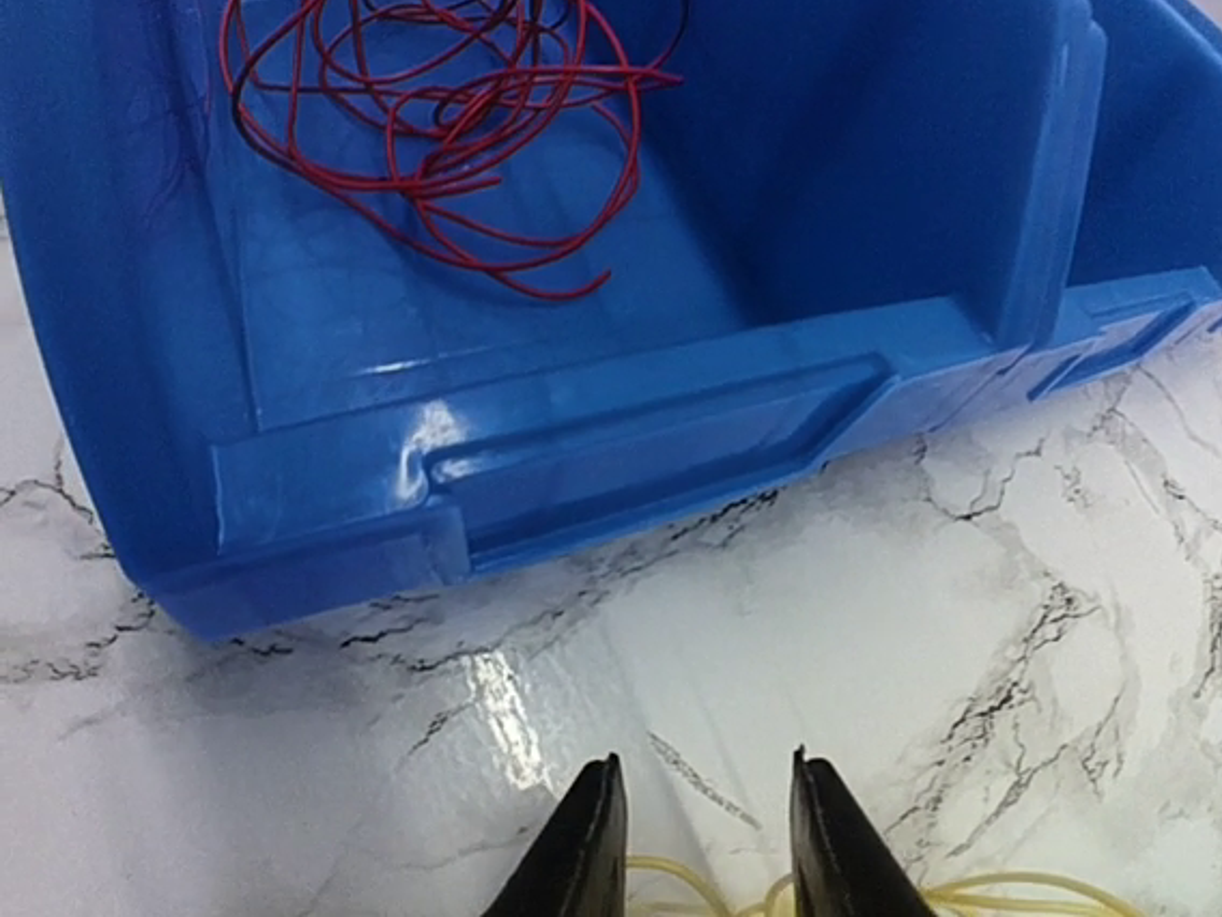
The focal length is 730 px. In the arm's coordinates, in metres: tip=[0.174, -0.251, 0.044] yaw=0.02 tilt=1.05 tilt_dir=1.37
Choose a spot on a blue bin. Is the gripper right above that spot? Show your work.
Blue bin: at (857, 100)
Where the gripper would land: (638, 804)
Offset right in the image ≈ 0.023 m
Offset up in the image ≈ 0.128 m
Image right, in the arm's axes = (cos(yaw), sin(yaw)) = (cos(0.02), sin(0.02)) = (1.000, 0.020)
Image up, in the arm's axes = (-sin(yaw), cos(yaw)) = (-0.020, 1.000)
Move = offset right × image right + offset up × image up = 0.023 × (1.000, 0.020) + 0.128 × (-0.020, 1.000) = (0.020, 0.128) m
Target = tip + move = (0.174, -0.251) + (0.020, 0.128) = (0.194, -0.123) m
Distance to move = √(0.020² + 0.128²) = 0.130 m
Lined up (within 0.02 m)? 0.130 ≥ 0.02, so no
